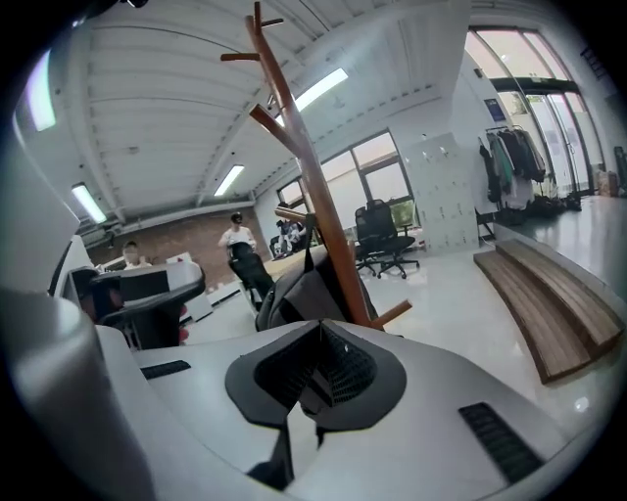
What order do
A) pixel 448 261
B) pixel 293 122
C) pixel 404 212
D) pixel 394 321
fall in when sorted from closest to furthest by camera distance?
pixel 293 122, pixel 394 321, pixel 448 261, pixel 404 212

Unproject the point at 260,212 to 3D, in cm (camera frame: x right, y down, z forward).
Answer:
(-200.8, -124.6, 457.2)

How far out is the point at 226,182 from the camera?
2.402 meters

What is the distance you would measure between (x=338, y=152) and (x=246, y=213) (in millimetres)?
3209

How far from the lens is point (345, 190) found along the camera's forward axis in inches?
125.71

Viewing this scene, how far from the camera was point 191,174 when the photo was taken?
2066 mm

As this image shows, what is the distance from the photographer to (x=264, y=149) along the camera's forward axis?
7.895ft

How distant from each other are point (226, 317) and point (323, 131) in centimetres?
405.5

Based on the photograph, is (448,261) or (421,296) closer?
(421,296)

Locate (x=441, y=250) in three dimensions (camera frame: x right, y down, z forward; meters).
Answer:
(1.894, -0.011, 1.961)

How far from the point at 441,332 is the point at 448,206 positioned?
181.9 cm

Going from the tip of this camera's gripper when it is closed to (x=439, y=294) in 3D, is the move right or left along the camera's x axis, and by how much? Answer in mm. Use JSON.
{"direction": "right", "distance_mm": 1215}

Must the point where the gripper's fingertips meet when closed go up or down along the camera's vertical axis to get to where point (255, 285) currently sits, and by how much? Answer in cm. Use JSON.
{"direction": "down", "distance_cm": 29.8}

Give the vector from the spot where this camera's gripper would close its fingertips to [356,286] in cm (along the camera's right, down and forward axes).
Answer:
(6.3, 0.5, 12.6)

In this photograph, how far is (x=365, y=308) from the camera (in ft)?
0.796

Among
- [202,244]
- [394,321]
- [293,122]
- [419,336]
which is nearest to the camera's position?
[293,122]

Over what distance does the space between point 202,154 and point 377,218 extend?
3032mm

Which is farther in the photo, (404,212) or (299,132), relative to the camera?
(404,212)

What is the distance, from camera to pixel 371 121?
2.132 metres

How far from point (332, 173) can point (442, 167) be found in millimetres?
2274

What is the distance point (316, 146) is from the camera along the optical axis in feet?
9.247

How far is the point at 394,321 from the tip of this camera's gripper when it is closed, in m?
1.393

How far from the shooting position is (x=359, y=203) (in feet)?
10.219

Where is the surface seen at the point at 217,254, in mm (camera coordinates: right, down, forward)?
(-2761, 113, 3444)

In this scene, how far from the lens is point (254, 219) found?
446.4 cm

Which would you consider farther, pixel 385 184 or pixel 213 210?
pixel 213 210

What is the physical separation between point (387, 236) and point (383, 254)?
2.010ft
